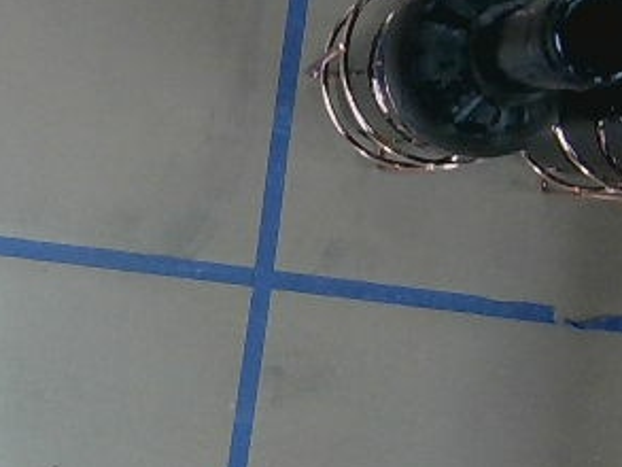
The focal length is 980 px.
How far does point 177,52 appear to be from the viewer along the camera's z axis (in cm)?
49.6

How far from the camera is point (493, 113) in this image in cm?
35.4

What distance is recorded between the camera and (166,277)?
50.2 cm

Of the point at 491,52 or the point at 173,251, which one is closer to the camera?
the point at 491,52

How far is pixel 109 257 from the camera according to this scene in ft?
1.632

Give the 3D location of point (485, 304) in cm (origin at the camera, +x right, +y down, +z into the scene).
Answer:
(9.0, 3.7, 52.1)

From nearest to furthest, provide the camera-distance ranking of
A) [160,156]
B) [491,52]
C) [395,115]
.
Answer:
[491,52] < [395,115] < [160,156]

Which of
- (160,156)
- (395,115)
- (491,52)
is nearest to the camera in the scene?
(491,52)

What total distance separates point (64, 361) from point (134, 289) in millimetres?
51

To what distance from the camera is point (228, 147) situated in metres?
0.502

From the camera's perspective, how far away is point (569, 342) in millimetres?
527

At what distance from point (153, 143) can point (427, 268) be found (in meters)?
0.156

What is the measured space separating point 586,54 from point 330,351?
0.919 ft

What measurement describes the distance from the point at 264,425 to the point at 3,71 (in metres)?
0.226

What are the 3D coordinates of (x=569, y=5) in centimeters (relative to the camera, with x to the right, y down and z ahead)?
(6.8, -6.0, 26.2)

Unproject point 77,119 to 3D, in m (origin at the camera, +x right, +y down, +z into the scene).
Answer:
(-0.119, -0.058, 0.492)

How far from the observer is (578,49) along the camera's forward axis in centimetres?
26.3

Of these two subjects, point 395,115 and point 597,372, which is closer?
point 395,115

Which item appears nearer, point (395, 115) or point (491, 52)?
point (491, 52)

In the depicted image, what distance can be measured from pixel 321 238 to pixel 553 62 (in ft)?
0.833

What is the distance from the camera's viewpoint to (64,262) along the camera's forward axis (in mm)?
495

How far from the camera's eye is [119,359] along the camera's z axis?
0.501 meters
